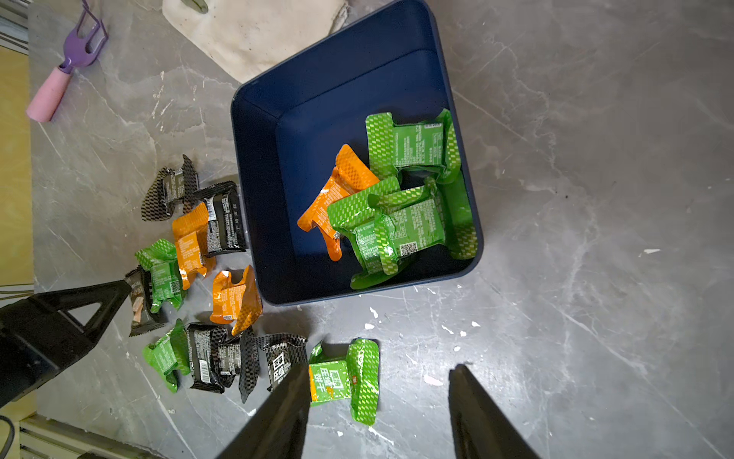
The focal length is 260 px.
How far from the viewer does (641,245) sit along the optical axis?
18.2cm

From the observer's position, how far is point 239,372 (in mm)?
287

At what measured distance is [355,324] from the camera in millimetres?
256

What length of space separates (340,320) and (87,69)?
1.854 feet

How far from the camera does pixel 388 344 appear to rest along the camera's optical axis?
0.244 meters

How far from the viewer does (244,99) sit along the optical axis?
0.236m

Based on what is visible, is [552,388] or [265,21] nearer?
[552,388]

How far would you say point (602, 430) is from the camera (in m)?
0.189

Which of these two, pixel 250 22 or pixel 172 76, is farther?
pixel 172 76

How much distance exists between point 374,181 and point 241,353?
0.706ft

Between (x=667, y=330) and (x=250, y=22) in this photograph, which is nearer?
(x=667, y=330)

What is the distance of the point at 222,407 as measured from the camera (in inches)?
12.44

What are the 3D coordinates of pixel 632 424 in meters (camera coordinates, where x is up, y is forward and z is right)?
(-0.129, 0.183, 0.186)

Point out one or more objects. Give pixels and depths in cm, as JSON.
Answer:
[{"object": "storage box", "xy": [317, 99], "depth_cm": 26.8}]

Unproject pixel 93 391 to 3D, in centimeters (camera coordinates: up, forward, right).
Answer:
(-23.9, 41.0, -44.4)

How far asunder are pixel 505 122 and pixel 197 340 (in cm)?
38.7

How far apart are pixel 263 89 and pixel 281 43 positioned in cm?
8.4

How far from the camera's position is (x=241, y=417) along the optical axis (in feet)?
1.003
